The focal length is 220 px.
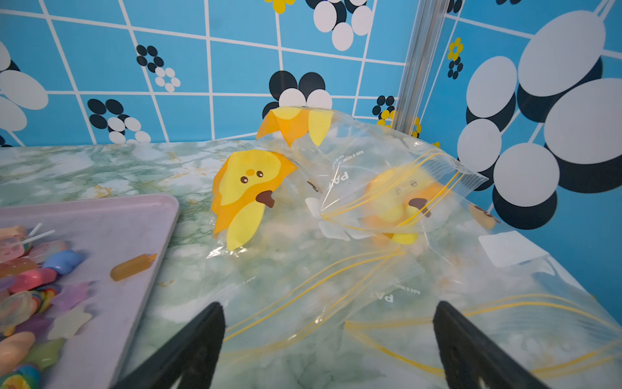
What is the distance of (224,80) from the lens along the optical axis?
1.276ft

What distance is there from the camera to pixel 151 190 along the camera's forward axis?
28.4 cm

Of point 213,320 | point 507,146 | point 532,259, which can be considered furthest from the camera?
point 507,146

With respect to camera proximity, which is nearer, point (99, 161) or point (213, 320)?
point (213, 320)

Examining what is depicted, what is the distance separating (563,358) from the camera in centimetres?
17.4

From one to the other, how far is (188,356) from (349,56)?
1.582 ft

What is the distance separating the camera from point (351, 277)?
0.697 feet

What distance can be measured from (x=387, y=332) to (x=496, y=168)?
0.957 ft

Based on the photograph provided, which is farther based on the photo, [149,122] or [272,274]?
[149,122]

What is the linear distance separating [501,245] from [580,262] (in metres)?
0.155

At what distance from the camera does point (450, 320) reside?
0.270ft

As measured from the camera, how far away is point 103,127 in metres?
0.366

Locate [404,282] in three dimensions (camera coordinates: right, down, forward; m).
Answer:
(0.080, 0.084, 0.214)

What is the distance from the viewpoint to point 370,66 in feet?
1.491

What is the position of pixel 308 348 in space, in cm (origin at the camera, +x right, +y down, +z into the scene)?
(-1.1, 11.2, 16.4)

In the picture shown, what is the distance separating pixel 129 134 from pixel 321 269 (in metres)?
0.411

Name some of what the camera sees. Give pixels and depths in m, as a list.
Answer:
- flat bag (336, 286): 0.205 m

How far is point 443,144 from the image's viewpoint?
0.434 m
